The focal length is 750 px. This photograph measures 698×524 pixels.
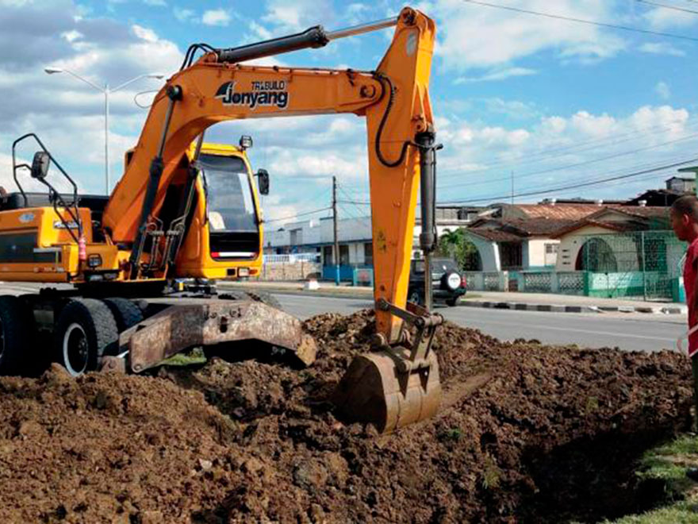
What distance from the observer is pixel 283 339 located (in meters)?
8.59

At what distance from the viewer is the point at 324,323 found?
11792 millimetres

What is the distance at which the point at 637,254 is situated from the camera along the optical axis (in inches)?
1215

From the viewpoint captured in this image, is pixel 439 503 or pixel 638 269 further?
pixel 638 269

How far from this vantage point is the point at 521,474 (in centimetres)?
601

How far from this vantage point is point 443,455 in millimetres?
6052

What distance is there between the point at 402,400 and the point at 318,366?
8.52ft

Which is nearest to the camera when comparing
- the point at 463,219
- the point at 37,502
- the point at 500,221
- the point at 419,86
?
the point at 37,502

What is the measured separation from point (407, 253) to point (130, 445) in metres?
2.71

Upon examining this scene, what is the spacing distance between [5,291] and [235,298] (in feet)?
112

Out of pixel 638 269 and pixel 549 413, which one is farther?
pixel 638 269

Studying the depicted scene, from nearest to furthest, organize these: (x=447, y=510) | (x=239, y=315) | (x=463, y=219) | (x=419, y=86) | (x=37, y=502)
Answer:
(x=37, y=502) → (x=447, y=510) → (x=419, y=86) → (x=239, y=315) → (x=463, y=219)

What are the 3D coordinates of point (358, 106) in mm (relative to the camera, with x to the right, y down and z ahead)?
(87, -1468, 7144)

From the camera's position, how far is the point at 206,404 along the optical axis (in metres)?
7.06

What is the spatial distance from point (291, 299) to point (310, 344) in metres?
23.9

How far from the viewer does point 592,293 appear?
29.9 meters

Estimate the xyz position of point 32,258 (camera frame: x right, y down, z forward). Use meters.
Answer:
(-4.34, -0.05, 10.44)

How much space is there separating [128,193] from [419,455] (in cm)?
596

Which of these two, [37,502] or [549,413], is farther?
[549,413]

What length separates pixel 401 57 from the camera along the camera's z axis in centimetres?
678

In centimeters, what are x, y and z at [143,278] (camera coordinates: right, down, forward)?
(-270, 21, 1001)

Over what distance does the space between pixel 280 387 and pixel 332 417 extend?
4.67 ft

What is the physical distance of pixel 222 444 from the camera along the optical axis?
6085 millimetres
